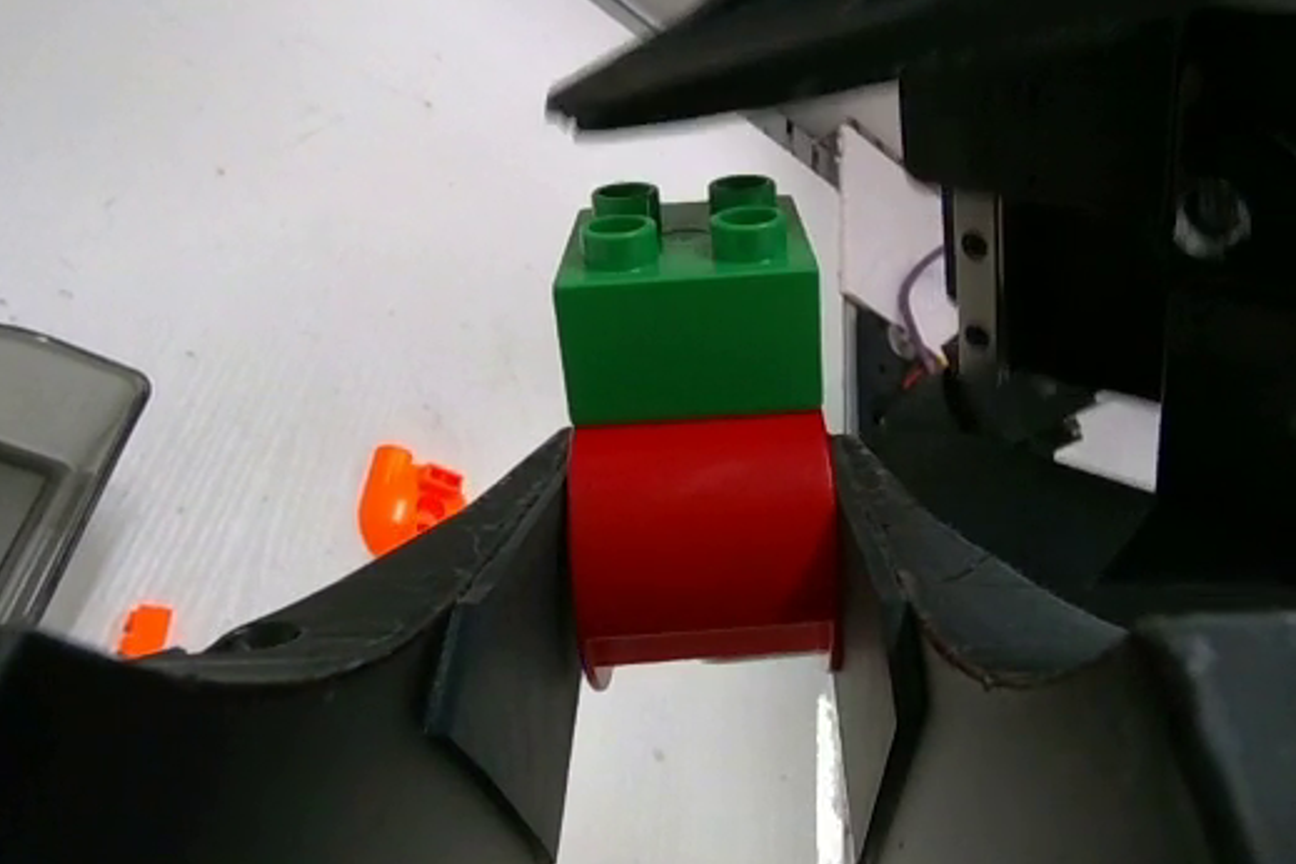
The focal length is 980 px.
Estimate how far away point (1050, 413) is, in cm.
52.7
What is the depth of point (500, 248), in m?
0.490
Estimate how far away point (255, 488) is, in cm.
35.4
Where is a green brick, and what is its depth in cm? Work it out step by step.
Position in the image: (682, 308)
Edge pixels: (555, 307), (817, 293)
Size in the image = √((817 − 555)² + (307 − 293)²) = 262 px
Real size ≈ 3.0 cm
Distance = focal length × real size ÷ size in the image = 980 × 3.0 ÷ 262 = 11.2 cm
